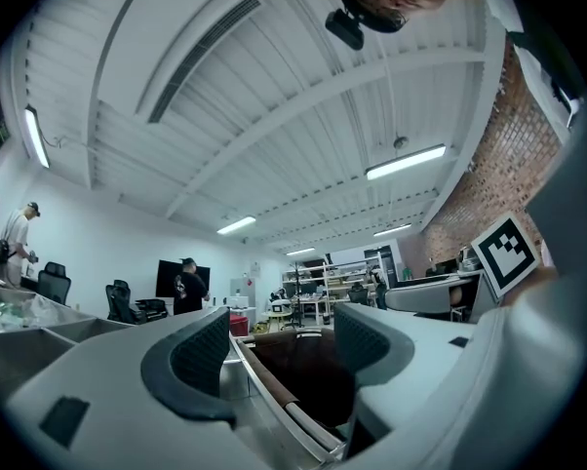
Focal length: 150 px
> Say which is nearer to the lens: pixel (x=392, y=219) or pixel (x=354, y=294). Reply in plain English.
pixel (x=354, y=294)
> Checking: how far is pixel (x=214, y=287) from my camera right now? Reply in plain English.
I'd estimate 3.46 metres.
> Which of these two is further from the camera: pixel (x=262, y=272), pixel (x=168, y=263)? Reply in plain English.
Pixel (x=262, y=272) is further away.
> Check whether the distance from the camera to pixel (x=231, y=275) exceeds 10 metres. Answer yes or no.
No.
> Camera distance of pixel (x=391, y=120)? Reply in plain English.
Somewhere near 1.41 metres.
